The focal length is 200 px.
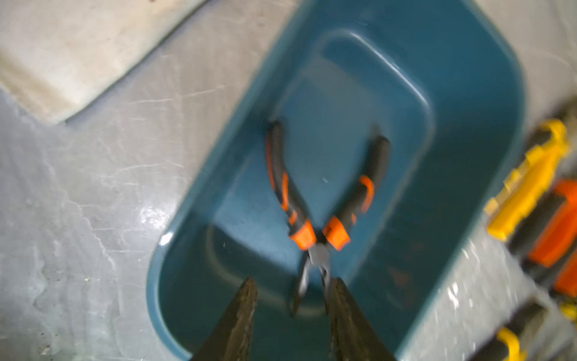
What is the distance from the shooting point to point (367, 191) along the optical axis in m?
0.171

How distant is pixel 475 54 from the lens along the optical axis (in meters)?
0.132

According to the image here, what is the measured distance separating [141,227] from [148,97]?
92 millimetres

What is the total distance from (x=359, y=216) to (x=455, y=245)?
0.229ft

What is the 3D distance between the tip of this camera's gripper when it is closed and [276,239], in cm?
7.8

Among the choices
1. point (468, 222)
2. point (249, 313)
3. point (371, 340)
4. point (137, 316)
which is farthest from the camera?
point (137, 316)

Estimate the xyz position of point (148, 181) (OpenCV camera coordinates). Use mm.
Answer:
(-108, 5, 152)

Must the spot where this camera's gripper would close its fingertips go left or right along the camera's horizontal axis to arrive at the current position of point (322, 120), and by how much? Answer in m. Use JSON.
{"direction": "right", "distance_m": 0.027}

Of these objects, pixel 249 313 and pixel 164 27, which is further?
pixel 164 27

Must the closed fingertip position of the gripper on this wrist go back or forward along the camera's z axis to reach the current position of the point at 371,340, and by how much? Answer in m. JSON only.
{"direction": "back", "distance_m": 0.034}

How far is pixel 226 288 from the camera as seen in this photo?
165mm

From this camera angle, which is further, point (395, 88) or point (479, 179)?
point (395, 88)

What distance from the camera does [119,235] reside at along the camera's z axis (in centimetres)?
15.2

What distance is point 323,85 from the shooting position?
0.165 metres

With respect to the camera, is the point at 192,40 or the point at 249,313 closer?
the point at 249,313

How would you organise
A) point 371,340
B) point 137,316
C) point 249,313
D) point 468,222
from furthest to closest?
point 137,316 > point 468,222 > point 249,313 > point 371,340

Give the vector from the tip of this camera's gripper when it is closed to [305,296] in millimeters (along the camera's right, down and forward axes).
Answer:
(13, 52, 86)

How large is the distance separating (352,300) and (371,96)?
5.98 inches

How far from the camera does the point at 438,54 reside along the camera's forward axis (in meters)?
0.144

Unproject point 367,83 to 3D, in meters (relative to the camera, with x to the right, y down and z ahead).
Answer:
(0.065, -0.072, 0.171)

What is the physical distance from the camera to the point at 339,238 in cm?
16.9

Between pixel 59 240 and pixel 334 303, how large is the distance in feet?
0.642

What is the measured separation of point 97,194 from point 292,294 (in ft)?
0.560

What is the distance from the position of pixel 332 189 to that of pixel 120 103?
173mm

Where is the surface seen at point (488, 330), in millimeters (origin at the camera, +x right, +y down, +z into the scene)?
(233, 172, 237)

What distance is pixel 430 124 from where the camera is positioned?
0.185m

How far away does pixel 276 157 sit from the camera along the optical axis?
0.500 feet
